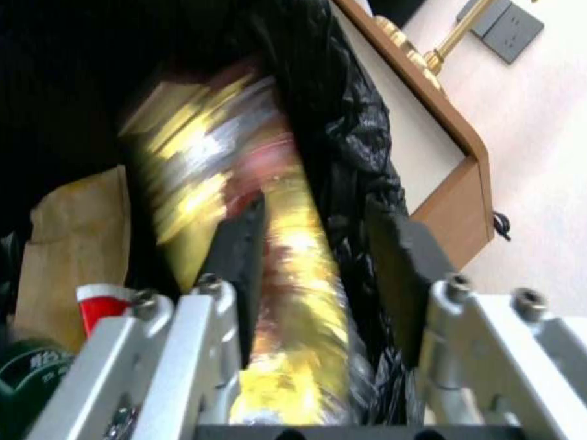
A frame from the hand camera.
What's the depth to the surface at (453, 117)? 14.3 inches.
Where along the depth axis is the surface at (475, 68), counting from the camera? 30.4 inches.
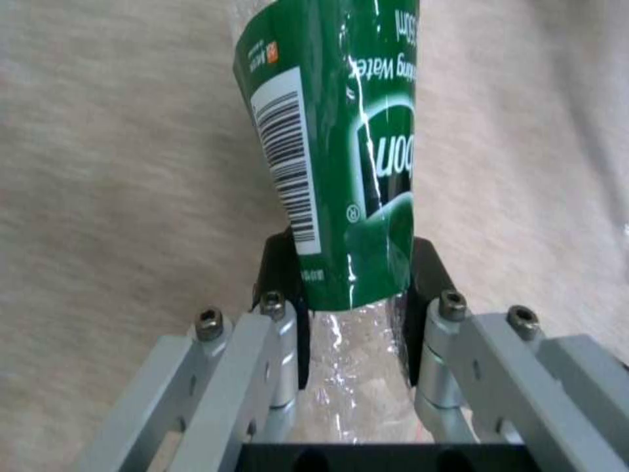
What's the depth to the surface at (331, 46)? 3.0 inches.
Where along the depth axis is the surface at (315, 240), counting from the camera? 3.5 inches.
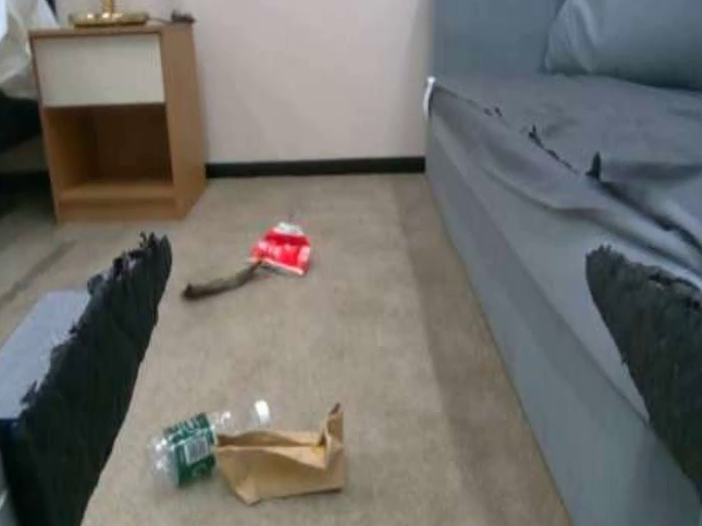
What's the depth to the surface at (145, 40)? 54.3 inches.
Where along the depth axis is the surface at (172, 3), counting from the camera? 68.2 inches.
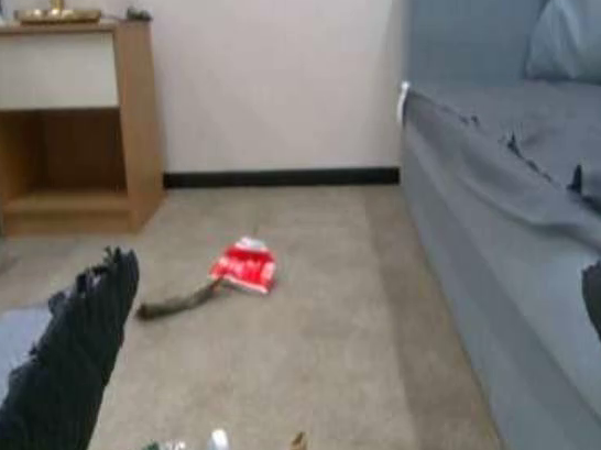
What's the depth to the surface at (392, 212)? 64.5 inches.
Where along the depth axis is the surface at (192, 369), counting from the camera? 38.0 inches.
